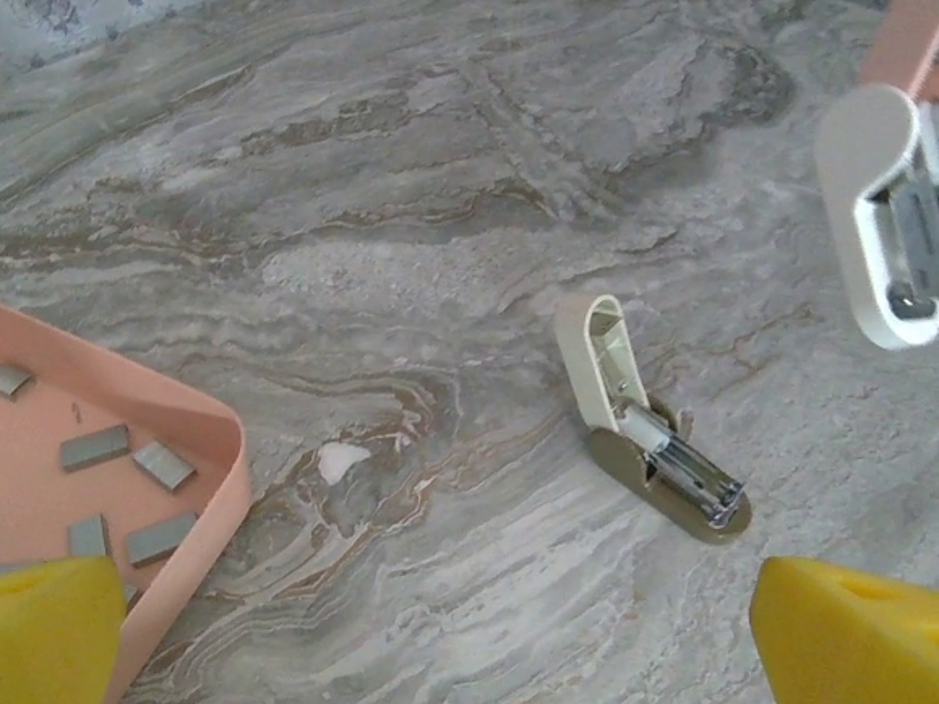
1. What is the current distance between the fingertips and the stapler at 876,138, in inches? Round it. Say it as you would aloud.
Six inches.
